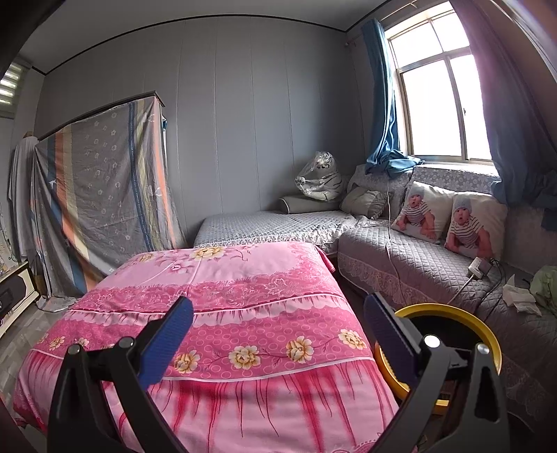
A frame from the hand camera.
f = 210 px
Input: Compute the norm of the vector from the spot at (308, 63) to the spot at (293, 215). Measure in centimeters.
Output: Approximately 186.6 cm
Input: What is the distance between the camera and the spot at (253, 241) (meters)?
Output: Approximately 1.225 m
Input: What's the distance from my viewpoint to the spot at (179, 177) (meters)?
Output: Approximately 1.907 m
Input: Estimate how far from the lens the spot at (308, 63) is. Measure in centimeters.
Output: Approximately 189.2 cm
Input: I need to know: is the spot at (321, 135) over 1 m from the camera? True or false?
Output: True
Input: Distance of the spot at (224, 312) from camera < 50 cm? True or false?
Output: True
